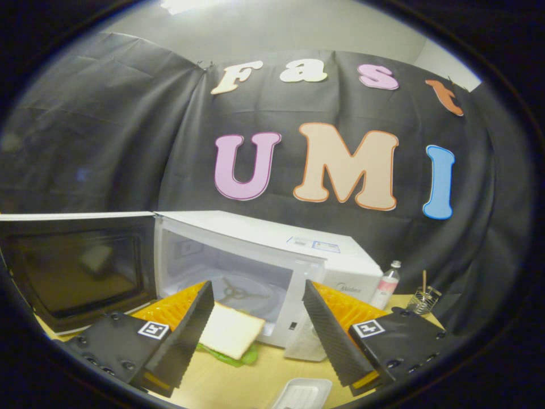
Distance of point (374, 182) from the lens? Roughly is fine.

53 centimetres

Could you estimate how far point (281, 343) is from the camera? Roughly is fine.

23 centimetres

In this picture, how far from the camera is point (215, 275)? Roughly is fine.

44 centimetres

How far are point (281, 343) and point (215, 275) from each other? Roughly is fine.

28 centimetres

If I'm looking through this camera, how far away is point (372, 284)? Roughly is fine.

18 centimetres

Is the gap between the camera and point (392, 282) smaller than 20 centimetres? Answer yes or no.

No

